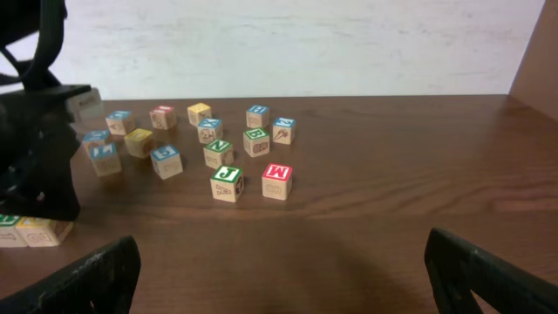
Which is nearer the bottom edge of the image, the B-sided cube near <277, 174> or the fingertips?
The fingertips
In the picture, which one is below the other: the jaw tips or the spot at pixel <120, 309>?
The spot at pixel <120, 309>
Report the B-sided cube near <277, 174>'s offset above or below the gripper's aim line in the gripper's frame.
Down: 8.8 centimeters
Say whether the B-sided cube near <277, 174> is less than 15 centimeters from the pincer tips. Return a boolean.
False
